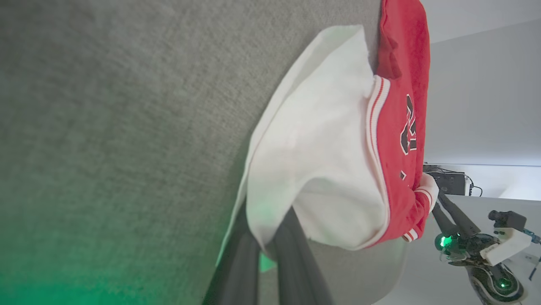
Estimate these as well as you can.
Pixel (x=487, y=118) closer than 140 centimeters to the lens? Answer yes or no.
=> Yes.
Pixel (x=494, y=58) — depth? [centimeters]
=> Roughly 55.4 centimeters from the viewpoint.
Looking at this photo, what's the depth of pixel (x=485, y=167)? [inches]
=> Maybe 42.8 inches.
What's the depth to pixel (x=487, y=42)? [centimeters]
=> Approximately 52.4 centimeters.
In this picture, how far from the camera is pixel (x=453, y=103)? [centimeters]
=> Roughly 77.0 centimeters from the viewpoint.
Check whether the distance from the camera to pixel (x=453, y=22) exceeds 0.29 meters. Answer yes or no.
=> Yes.
